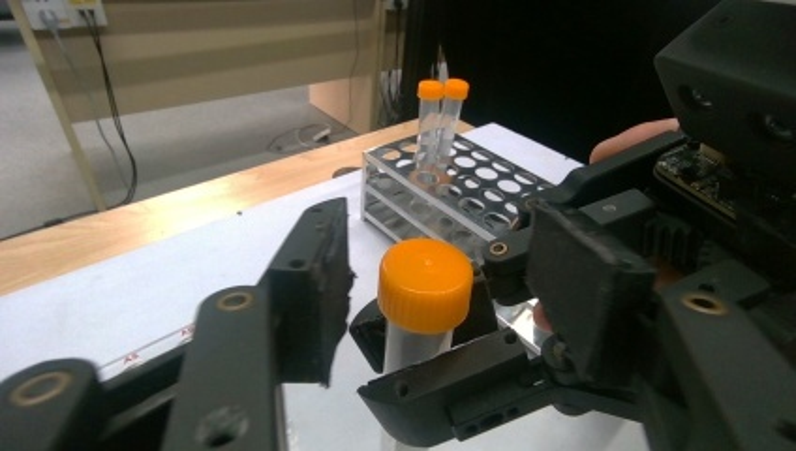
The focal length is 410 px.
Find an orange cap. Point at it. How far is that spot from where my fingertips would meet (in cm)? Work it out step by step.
Where the fingertips would meet: pixel (433, 232), depth ≈ 11.2 cm
Orange cap: pixel (423, 269), depth ≈ 8.9 cm
Ahead = object depth − fingertip depth = 8.9 − 11.2 = -2.3 cm
Right of the fingertips ≈ -0.4 cm
Down from the fingertips ≈ 0.8 cm
Straight-line distance = √(ahead² + right² + down²) = √((-2.3)² + (-0.4)² + 0.8²) = 2.5 cm
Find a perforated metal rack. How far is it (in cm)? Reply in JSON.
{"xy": [451, 203], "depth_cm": 29.8}
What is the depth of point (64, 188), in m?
1.543
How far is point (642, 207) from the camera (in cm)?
11.6
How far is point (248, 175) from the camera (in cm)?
47.8
